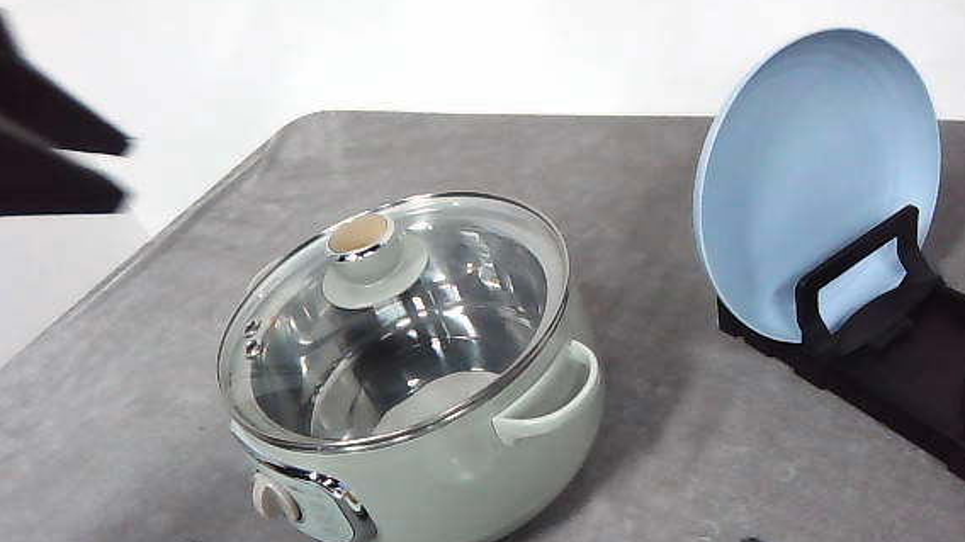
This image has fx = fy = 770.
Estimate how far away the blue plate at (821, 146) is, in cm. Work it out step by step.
Real size ≈ 19.3 cm
Edges: (705, 264), (923, 85)
Size in pixels = sqrt((923 - 705)^2 + (264 - 85)^2) = 282 px
Depth = focal length * real size / size in pixels = 770 * 19.3 / 282 = 52.7 cm
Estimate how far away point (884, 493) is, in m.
0.46
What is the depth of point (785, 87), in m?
0.49
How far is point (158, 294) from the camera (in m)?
0.87
